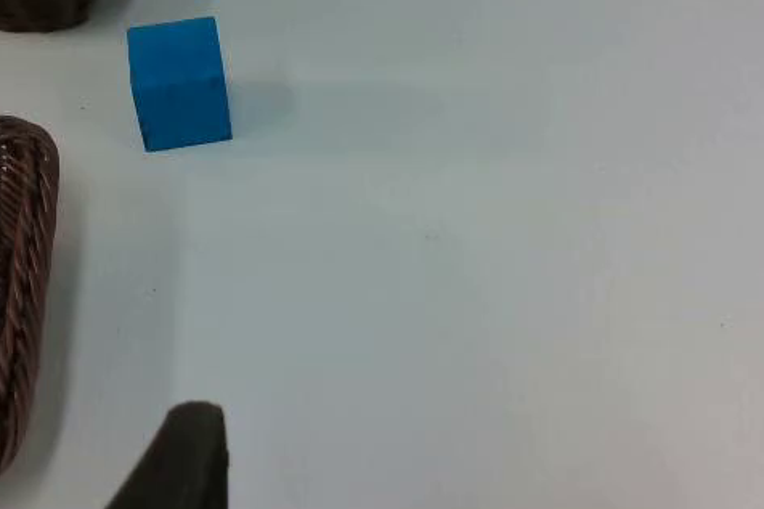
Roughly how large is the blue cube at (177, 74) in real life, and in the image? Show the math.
True size ≈ 6.7 cm
Edges: (170, 23), (187, 147)
Apparent size = √((187 - 170)² + (147 - 23)²) = 125 px
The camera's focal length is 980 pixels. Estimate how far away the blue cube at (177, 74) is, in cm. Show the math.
Depth = focal length × true size / apparent size = 980 × 6.7 / 125 = 52.5 cm
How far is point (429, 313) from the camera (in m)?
0.457
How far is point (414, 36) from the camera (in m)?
0.585
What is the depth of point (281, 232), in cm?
49.5
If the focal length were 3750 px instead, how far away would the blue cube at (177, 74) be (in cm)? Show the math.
Depth = focal length × true size / apparent size = 3750 × 6.7 / 125 = 201.0 cm
